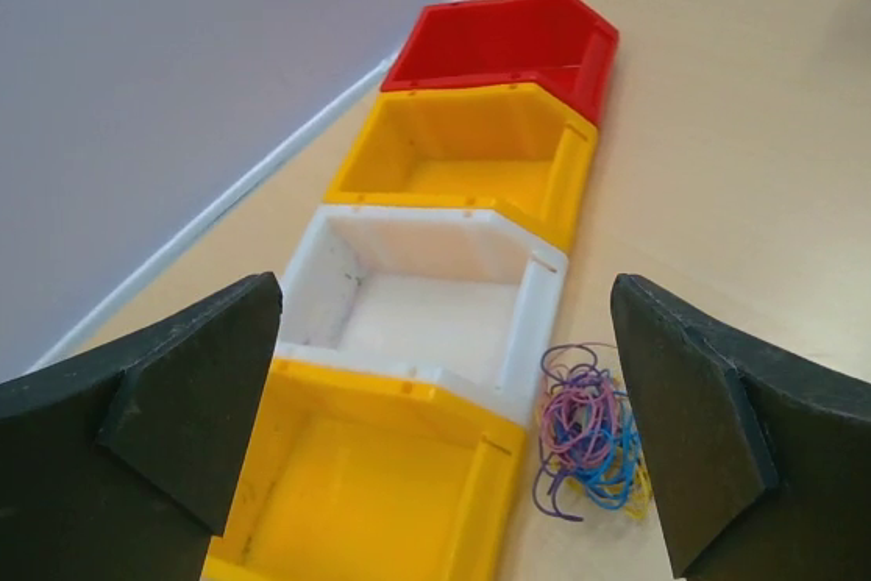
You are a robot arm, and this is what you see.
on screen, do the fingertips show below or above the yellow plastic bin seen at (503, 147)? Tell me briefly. The fingertips appear below the yellow plastic bin seen at (503, 147) in the image.
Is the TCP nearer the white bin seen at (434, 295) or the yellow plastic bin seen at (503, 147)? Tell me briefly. The white bin is nearest.
